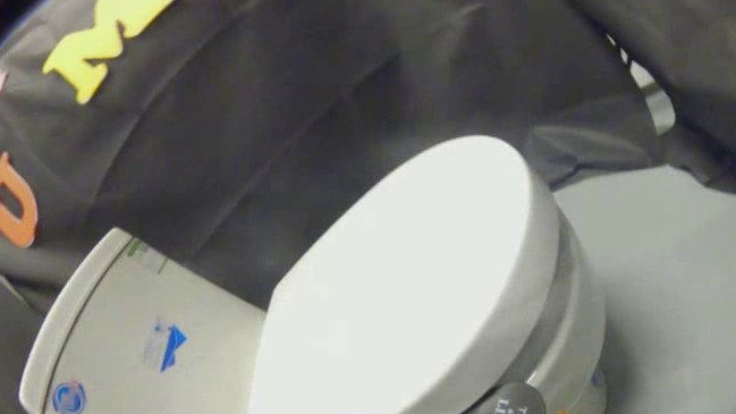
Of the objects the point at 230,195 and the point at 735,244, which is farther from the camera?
the point at 230,195

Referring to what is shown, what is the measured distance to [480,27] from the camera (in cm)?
77.2

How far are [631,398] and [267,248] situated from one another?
1.027m

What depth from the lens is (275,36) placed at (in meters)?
0.795

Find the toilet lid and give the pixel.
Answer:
[405, 292]

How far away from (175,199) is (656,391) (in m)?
1.220

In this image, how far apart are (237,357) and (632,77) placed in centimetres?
106.6

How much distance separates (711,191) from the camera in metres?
0.515

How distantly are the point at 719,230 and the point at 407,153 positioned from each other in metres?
0.794

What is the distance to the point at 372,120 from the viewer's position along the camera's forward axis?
94.8 cm

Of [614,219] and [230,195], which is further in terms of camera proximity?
[230,195]

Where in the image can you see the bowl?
(575,343)

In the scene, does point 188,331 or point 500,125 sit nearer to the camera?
point 188,331

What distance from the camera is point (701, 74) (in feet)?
1.187

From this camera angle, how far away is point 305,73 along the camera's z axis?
0.861m

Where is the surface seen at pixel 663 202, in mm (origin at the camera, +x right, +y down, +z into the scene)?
(616, -47, 597)

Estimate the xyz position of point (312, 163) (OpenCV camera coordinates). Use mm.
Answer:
(-155, -137, 987)

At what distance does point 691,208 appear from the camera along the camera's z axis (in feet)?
1.751

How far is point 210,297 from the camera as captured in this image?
0.558m
